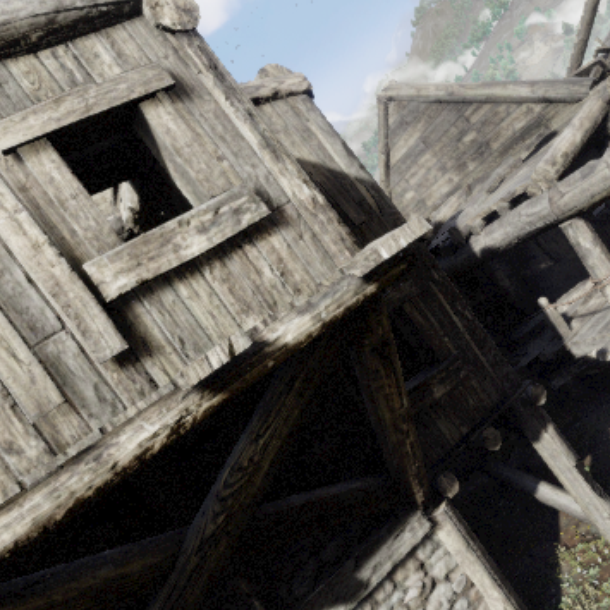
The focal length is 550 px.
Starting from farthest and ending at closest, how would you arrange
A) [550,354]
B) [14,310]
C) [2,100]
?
[550,354] → [2,100] → [14,310]

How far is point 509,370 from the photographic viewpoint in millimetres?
7617

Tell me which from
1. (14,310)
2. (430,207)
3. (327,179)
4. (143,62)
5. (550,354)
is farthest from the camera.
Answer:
(430,207)

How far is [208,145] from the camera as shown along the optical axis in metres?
4.44

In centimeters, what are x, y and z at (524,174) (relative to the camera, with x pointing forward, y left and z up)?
(915, -381, 225)

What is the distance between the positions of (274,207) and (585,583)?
23.0ft

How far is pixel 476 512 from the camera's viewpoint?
10.8m

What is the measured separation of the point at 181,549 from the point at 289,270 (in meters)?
2.42

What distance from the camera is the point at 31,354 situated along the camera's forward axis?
366 centimetres

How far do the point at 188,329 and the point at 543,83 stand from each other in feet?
28.5

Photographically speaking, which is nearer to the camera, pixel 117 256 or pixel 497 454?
pixel 117 256

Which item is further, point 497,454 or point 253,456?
point 497,454

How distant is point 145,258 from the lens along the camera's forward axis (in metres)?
3.99

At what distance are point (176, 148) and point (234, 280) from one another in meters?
1.10

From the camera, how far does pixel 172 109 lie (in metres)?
4.40

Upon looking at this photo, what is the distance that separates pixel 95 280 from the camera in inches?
152

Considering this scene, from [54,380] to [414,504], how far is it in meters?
4.29

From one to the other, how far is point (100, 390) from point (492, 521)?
864 cm

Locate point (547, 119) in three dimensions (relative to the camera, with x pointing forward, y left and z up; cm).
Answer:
(988, -454, 346)

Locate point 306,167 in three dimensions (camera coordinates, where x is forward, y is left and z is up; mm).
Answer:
(7339, -61, 1808)

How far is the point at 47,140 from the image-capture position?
13.3 feet

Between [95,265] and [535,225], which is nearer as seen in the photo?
[95,265]

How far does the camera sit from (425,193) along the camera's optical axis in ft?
45.7
